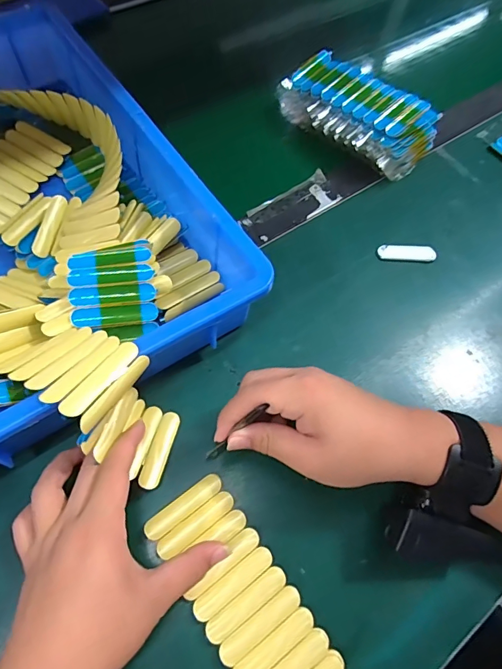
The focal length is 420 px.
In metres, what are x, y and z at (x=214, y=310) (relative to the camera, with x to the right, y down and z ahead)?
(-0.027, -0.017, 0.305)

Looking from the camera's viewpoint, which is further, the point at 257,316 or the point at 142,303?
the point at 257,316

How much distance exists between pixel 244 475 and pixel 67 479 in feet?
0.42

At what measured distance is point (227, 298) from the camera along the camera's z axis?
12.22 inches

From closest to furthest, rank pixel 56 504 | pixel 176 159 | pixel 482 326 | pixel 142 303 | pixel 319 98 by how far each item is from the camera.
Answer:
pixel 56 504 < pixel 142 303 < pixel 176 159 < pixel 482 326 < pixel 319 98

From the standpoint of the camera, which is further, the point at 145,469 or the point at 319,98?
the point at 319,98

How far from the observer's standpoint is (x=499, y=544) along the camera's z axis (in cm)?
30.5

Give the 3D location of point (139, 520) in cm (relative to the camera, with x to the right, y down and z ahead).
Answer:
(-8.0, 13.3, 30.3)

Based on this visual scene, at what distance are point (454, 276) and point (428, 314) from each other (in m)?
0.05

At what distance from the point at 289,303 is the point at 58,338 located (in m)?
0.20

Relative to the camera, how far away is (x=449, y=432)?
28.6 centimetres

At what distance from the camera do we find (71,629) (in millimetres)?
224

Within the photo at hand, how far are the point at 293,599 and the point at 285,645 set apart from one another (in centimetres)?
2.7

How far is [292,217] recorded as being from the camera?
447 millimetres

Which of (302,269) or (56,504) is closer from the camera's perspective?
(56,504)

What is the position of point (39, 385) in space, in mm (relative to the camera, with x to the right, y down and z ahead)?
(-130, 31, 260)

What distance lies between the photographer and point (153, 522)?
30.6cm

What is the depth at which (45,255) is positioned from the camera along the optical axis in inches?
15.33

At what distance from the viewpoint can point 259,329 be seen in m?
0.38

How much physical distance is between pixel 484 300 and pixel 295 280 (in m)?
0.19

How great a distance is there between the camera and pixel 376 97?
471mm

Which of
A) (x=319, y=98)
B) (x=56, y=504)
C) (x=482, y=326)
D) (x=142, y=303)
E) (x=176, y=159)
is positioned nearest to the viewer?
(x=56, y=504)

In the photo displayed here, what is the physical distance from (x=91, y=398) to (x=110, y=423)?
0.06 meters
